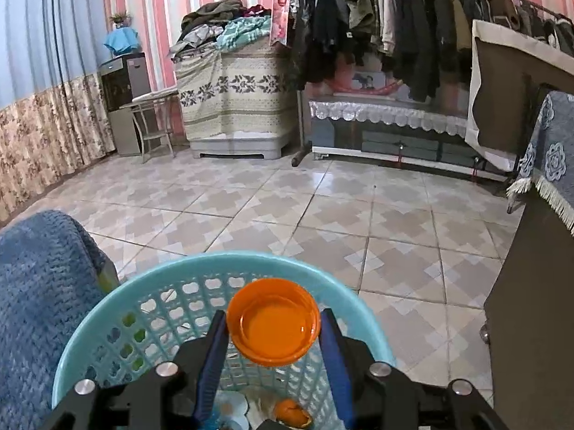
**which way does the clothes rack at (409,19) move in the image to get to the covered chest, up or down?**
Down

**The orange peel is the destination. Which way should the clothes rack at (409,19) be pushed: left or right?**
Left

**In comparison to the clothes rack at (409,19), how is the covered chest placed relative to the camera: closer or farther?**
Farther

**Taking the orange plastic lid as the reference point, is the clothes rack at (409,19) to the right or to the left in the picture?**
Right

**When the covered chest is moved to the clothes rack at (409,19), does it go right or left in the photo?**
Right

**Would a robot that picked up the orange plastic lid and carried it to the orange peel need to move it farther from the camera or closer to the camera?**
Farther

